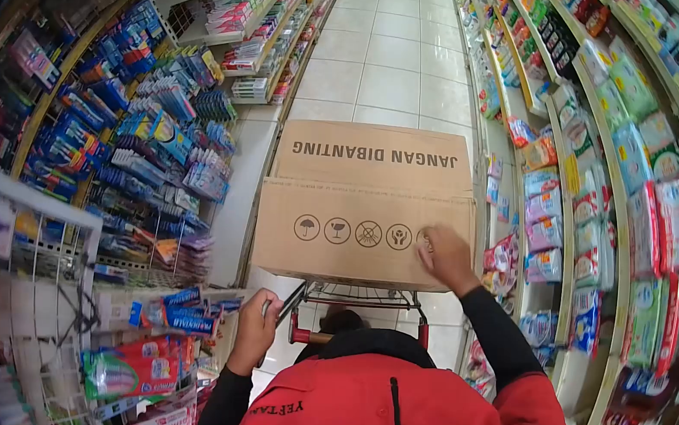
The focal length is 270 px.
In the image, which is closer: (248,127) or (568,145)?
(568,145)

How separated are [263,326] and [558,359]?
31.49 inches

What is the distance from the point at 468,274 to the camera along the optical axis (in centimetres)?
41.5

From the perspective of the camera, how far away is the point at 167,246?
0.783 metres

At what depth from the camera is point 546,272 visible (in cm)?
69.7

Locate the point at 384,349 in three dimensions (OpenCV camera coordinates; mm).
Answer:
(78, 243, 420)

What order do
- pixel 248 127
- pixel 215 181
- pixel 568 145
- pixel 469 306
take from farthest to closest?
pixel 248 127 → pixel 215 181 → pixel 568 145 → pixel 469 306

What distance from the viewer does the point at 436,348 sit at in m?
1.247

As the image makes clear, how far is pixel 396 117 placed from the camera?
158.5 centimetres

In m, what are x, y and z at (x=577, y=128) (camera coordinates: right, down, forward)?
(0.848, -0.306, 0.620)

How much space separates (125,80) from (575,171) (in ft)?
5.177

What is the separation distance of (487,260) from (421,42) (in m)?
1.865

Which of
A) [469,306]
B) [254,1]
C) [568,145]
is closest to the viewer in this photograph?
[469,306]

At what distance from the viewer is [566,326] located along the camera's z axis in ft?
1.654

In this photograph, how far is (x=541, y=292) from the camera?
81.6 centimetres

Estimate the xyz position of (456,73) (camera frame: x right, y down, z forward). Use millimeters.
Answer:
(936, -1133, 1784)

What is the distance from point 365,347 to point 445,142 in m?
0.519

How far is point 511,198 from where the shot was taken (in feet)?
4.118

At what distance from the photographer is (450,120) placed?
1.598 meters

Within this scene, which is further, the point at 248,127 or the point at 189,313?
the point at 248,127

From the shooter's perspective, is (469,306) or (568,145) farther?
(568,145)

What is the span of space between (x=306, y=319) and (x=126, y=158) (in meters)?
1.036

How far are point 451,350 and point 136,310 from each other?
1.408 m
